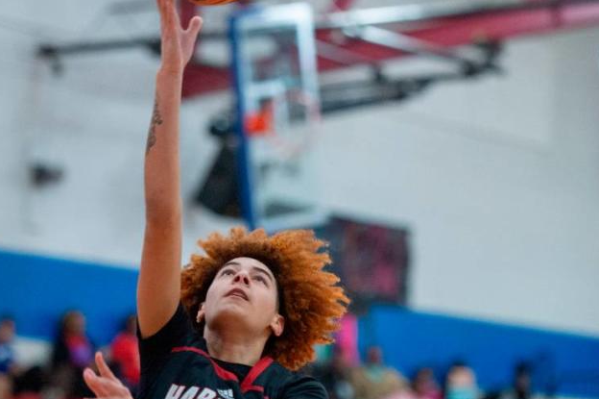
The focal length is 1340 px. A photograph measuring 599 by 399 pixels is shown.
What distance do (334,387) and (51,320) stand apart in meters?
3.06

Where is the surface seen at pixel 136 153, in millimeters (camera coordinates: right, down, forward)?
(-1808, -512, 14912)

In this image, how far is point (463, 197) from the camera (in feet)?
60.9

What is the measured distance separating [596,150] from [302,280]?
17.2 m

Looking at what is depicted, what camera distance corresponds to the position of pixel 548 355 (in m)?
19.3

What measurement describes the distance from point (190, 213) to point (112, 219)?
94 cm

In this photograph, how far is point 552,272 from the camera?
19781 mm

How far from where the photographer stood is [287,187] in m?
12.6

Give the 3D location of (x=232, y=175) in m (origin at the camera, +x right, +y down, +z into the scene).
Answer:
(-0.71, -0.26, 14.30)

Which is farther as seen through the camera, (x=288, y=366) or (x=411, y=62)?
(x=411, y=62)

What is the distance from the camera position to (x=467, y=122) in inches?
732

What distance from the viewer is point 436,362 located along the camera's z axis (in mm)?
17881

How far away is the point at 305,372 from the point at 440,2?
44.6 ft

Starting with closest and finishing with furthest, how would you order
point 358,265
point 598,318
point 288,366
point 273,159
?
1. point 288,366
2. point 273,159
3. point 358,265
4. point 598,318

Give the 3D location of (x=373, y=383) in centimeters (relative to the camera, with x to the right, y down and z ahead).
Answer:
(83, 206, 1498)

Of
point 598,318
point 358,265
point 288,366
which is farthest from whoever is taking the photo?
point 598,318

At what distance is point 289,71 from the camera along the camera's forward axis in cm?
1276

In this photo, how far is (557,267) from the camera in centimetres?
1986

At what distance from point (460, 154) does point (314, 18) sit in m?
5.51

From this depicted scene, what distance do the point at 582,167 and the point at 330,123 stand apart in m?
5.16

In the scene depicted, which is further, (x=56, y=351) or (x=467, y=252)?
(x=467, y=252)

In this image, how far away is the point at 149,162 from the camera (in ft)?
11.6

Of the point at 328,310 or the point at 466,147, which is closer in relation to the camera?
the point at 328,310
